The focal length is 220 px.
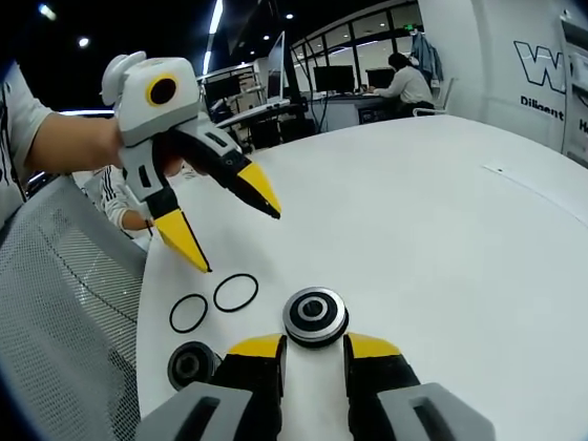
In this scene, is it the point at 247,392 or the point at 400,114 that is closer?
the point at 247,392

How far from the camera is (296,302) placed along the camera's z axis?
14.3 centimetres

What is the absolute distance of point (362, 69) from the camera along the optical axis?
3062 mm

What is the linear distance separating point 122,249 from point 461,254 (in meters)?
0.413

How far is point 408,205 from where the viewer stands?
0.793 ft

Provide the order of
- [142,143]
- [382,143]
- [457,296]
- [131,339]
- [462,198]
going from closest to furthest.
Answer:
[457,296] < [142,143] < [131,339] < [462,198] < [382,143]

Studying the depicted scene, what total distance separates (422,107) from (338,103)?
32.52 inches

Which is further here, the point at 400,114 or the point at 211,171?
the point at 400,114

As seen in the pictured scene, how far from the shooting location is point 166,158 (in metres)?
0.189

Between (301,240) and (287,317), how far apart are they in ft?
0.339

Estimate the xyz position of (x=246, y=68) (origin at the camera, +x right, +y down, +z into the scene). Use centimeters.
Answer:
(-107.7, -327.6, 390.8)

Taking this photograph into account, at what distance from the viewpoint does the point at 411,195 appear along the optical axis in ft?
0.847

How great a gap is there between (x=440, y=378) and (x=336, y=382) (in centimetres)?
6.5

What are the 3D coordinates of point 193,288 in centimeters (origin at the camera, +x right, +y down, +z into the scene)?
(-10.3, 6.7, 20.2)

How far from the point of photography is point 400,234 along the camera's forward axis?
0.663 ft

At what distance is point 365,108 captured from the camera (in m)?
1.821

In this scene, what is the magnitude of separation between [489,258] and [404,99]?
6.557 ft

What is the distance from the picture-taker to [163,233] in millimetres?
129

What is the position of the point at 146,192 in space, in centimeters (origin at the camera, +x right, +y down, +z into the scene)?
(-10.8, -2.1, 13.6)

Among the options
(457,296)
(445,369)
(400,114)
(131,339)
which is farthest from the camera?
(400,114)

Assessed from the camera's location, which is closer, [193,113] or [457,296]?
[457,296]

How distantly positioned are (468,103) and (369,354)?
2.301 metres

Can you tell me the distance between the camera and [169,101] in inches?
5.54
